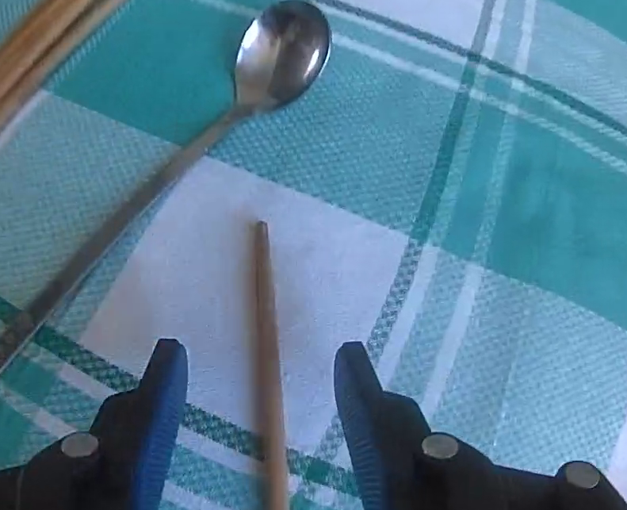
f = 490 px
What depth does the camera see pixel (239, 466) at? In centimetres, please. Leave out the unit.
13
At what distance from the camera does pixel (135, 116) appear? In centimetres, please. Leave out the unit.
16
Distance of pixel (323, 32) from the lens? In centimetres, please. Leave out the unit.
16
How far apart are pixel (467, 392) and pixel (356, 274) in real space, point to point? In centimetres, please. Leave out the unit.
5
